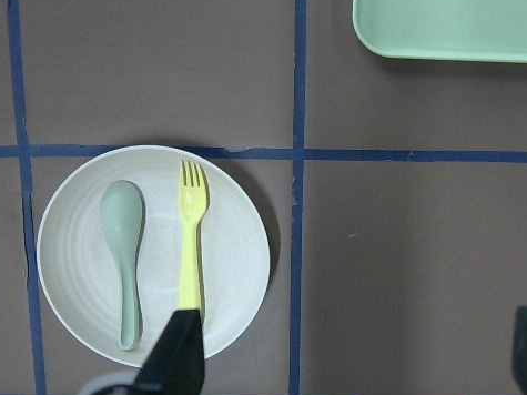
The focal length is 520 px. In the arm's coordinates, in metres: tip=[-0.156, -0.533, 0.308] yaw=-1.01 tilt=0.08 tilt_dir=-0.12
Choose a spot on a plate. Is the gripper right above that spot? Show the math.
Plate: pixel (74, 261)
Going straight down, the gripper lands at: (323, 188)
Offset right in the image ~ -0.223 m
Offset up in the image ~ -0.060 m
Image right, in the arm's axes = (cos(yaw), sin(yaw)) = (cos(-1.01), sin(-1.01)) = (0.532, -0.847)
Image up, in the arm's axes = (-sin(yaw), cos(yaw)) = (0.847, 0.532)
Move = offset right * image right + offset up * image up = -0.223 * (0.532, -0.847) + (-0.060) * (0.847, 0.532) = (-0.169, 0.157) m
Target = tip + move = (-0.156, -0.533) + (-0.169, 0.157) = (-0.325, -0.376) m
Length of the move = sqrt((-0.169)**2 + 0.157**2) = 0.231 m
Lined up (within 0.02 m)? 0.231 >= 0.02, so no
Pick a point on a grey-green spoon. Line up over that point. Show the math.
Grey-green spoon: pixel (122, 202)
Going straight down, the gripper lands at: (323, 188)
Offset right in the image ~ -0.175 m
Offset up in the image ~ -0.007 m
Image right, in the arm's axes = (cos(yaw), sin(yaw)) = (cos(-1.01), sin(-1.01)) = (0.532, -0.847)
Image up, in the arm's axes = (-sin(yaw), cos(yaw)) = (0.847, 0.532)
Move = offset right * image right + offset up * image up = -0.175 * (0.532, -0.847) + (-0.007) * (0.847, 0.532) = (-0.099, 0.145) m
Target = tip + move = (-0.156, -0.533) + (-0.099, 0.145) = (-0.255, -0.388) m
Length of the move = sqrt((-0.099)**2 + 0.145**2) = 0.176 m
Lined up to begin with (within 0.02 m)? 0.176 >= 0.02, so no
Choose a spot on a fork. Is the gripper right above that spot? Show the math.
Fork: pixel (193, 200)
Going straight down, the gripper lands at: (323, 188)
Offset right in the image ~ -0.114 m
Offset up in the image ~ -0.006 m
Image right, in the arm's axes = (cos(yaw), sin(yaw)) = (cos(-1.01), sin(-1.01)) = (0.532, -0.847)
Image up, in the arm's axes = (-sin(yaw), cos(yaw)) = (0.847, 0.532)
Move = offset right * image right + offset up * image up = -0.114 * (0.532, -0.847) + (-0.006) * (0.847, 0.532) = (-0.066, 0.093) m
Target = tip + move = (-0.156, -0.533) + (-0.066, 0.093) = (-0.222, -0.440) m
Length of the move = sqrt((-0.066)**2 + 0.093**2) = 0.114 m
Lined up (within 0.02 m)? 0.114 >= 0.02, so no
